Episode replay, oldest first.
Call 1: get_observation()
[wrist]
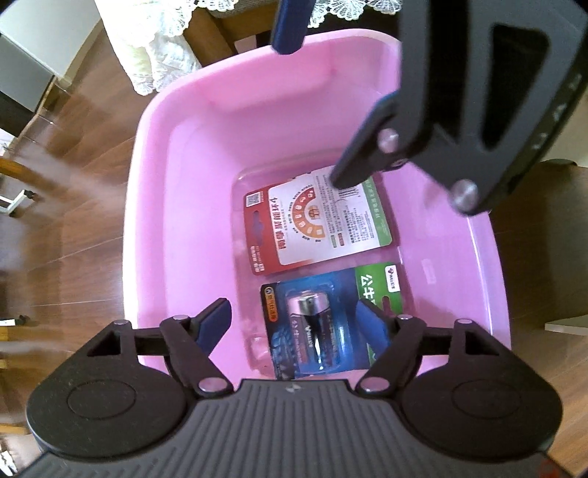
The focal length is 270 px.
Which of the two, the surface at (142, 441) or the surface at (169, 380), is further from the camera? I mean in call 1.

The surface at (169, 380) is the more distant one.

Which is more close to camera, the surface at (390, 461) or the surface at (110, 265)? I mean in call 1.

Should be the surface at (390, 461).

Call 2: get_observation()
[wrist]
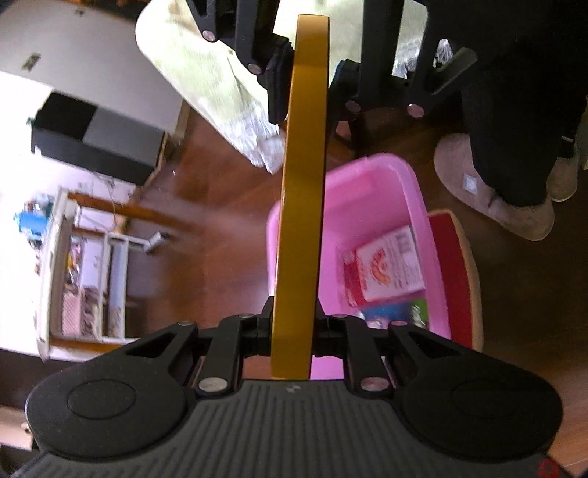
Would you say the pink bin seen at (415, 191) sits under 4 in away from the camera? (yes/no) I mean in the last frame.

no

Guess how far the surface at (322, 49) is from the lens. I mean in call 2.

The depth is 3.5 in.

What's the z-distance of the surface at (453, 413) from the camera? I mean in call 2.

It's roughly 1.7 in from the lens.

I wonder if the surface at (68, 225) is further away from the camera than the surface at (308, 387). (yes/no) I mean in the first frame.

yes

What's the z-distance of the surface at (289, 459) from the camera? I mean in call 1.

Approximately 1.5 in.

